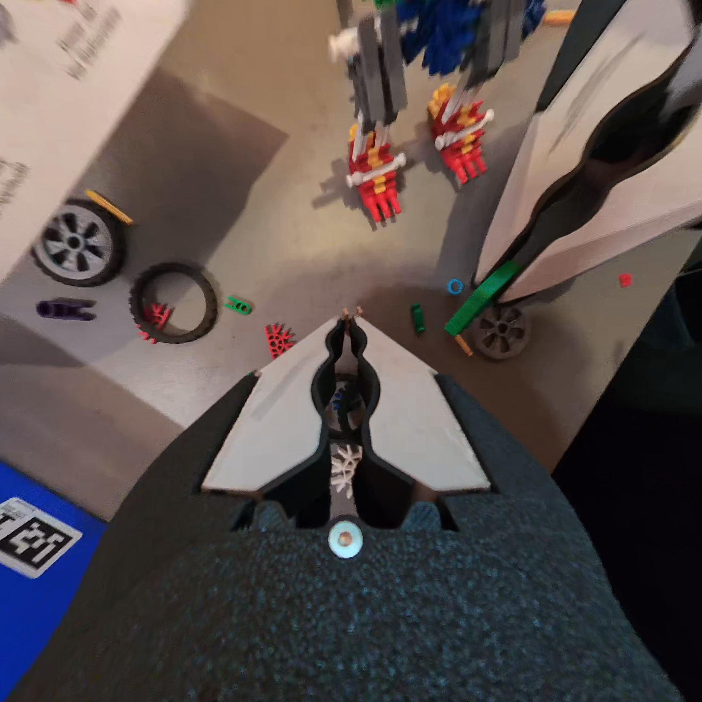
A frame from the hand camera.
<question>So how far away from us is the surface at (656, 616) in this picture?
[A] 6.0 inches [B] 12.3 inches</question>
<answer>A</answer>
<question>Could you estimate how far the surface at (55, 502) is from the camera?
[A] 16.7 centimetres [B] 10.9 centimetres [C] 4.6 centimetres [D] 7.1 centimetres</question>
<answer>A</answer>
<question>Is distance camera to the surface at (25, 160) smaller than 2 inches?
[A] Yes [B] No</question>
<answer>B</answer>
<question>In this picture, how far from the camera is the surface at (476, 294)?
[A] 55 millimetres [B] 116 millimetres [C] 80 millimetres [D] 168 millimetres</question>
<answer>B</answer>
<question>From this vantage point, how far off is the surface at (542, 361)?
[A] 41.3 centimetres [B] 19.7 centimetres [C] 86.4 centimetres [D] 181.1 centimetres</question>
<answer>B</answer>
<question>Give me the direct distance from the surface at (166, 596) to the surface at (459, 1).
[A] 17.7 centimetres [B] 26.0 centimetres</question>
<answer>A</answer>
